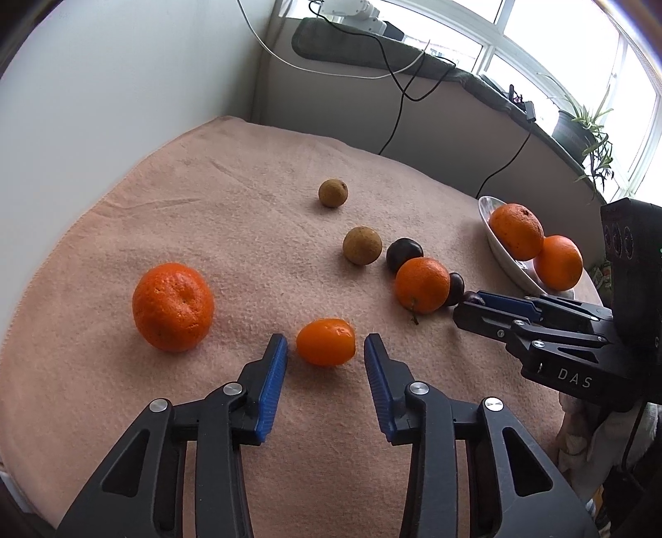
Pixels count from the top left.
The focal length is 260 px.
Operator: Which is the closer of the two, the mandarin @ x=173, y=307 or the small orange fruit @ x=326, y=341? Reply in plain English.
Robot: Of the two, the mandarin @ x=173, y=307 and the small orange fruit @ x=326, y=341, the one nearest the camera is the mandarin.
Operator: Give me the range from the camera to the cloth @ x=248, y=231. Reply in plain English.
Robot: The camera sees the cloth @ x=248, y=231 at a depth of 6.7 inches.
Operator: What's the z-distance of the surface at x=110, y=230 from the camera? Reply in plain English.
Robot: The distance between the lens and the surface at x=110, y=230 is 5.3 inches.
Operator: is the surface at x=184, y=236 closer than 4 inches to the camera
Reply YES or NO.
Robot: NO
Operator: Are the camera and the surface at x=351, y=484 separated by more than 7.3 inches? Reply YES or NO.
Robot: NO
